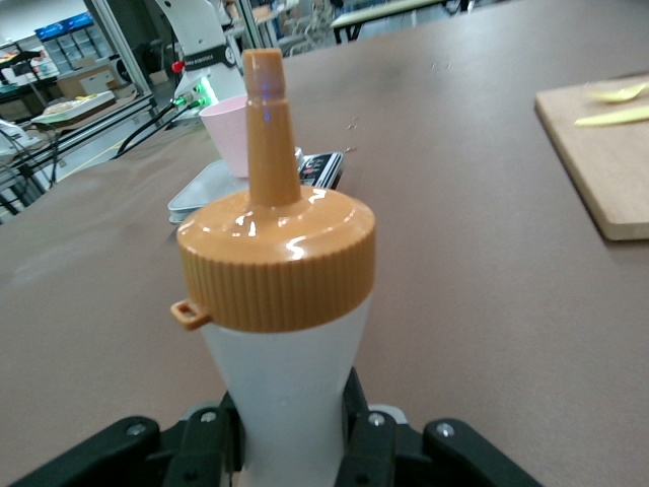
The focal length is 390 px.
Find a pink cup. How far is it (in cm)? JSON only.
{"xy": [224, 119], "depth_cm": 42.7}
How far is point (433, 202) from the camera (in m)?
0.403
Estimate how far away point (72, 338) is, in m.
0.364
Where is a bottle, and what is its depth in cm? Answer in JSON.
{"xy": [278, 254], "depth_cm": 8.4}
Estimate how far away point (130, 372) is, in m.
0.307
